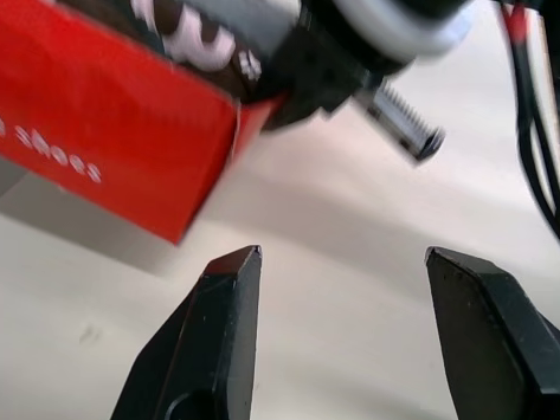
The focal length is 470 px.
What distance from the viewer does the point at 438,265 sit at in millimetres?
96

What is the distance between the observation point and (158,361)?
66 mm

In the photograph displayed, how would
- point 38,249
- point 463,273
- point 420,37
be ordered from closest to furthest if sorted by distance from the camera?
point 463,273 → point 420,37 → point 38,249

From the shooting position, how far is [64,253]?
0.876 feet

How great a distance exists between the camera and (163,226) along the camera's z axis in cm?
22.2

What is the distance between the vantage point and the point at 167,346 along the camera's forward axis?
68mm

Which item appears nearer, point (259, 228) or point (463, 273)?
point (463, 273)

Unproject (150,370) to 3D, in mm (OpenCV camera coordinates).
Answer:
(-18, 23, 65)

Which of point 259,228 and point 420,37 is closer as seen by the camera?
point 420,37

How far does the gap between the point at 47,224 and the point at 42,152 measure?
0.255ft

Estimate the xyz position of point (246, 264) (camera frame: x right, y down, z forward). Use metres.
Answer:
(-0.006, 0.010, 0.085)

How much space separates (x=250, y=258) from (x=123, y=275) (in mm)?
192

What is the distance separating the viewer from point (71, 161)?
215mm

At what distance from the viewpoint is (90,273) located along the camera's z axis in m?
0.259

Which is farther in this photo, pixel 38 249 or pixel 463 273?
pixel 38 249

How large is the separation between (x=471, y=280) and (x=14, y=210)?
0.281 metres

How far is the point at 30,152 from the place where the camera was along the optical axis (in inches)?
8.64

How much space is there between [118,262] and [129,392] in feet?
0.704

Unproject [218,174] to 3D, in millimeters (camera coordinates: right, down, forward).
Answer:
(-26, -15, 197)

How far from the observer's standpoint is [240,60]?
0.202 metres

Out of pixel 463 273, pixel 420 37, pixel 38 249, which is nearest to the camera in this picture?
pixel 463 273
